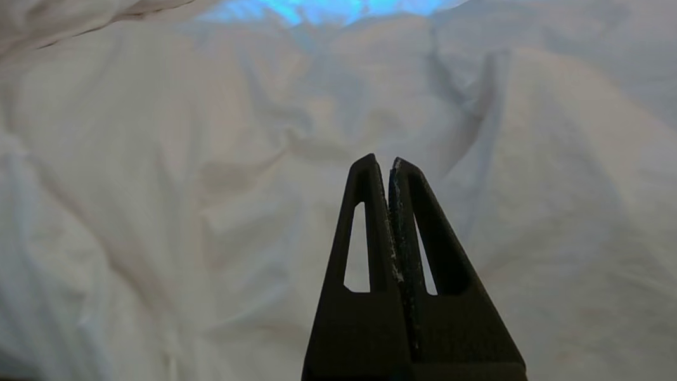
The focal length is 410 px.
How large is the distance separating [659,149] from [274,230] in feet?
0.78

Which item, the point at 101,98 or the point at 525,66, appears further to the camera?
the point at 101,98

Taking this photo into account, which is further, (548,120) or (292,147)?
(292,147)

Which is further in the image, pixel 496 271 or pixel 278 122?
pixel 278 122

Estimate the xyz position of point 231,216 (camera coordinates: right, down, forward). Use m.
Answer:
(-0.077, 0.019, 0.302)

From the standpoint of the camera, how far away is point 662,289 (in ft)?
0.69

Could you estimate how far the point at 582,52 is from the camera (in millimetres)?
325

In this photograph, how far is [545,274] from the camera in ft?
0.69

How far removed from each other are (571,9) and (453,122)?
0.624 feet

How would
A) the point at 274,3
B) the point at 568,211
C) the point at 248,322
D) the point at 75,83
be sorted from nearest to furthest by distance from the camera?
the point at 568,211 < the point at 248,322 < the point at 75,83 < the point at 274,3

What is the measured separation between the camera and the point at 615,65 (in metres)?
0.31

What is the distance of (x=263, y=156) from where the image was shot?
0.32 m

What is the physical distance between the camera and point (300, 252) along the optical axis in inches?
10.90

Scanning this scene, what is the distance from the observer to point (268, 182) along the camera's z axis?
1.014 ft

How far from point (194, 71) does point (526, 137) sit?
312 mm

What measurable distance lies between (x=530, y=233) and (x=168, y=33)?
0.44 meters

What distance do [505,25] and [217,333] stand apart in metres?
0.38

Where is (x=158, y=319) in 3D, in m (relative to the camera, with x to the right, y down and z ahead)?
(-0.128, 0.092, 0.297)

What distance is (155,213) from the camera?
0.995 ft

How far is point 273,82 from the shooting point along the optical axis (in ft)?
1.30

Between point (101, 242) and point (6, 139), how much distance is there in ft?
0.33

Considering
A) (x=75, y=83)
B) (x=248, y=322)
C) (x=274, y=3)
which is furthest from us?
(x=274, y=3)

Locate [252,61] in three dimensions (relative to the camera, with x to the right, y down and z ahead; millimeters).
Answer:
(-90, -135, 435)
